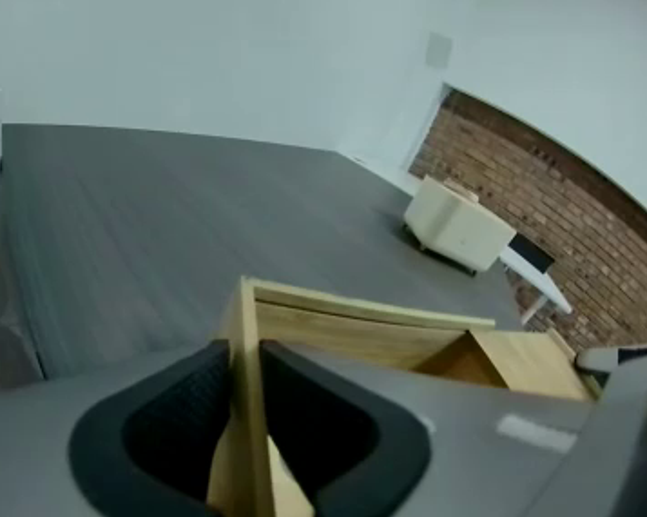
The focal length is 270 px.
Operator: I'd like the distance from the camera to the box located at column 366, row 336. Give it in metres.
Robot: 0.168 metres
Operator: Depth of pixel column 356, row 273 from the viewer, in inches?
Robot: 14.7 inches
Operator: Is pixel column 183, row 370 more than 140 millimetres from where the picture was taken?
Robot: No
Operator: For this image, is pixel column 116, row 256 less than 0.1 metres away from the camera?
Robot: No
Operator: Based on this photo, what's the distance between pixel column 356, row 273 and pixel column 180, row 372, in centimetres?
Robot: 31.3 centimetres
